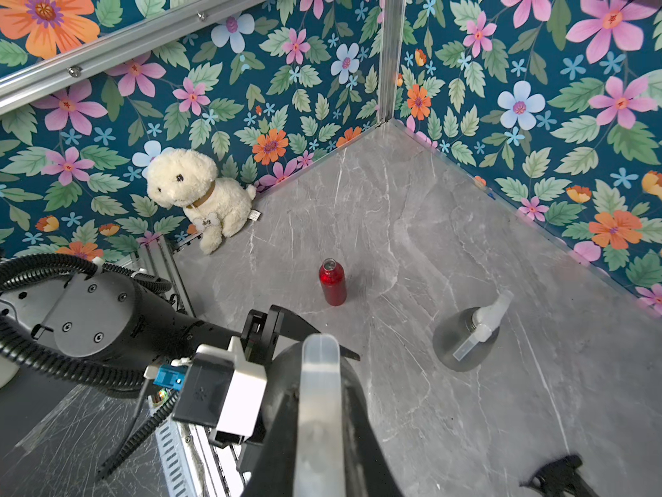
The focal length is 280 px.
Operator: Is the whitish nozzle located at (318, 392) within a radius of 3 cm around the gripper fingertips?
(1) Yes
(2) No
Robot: 1
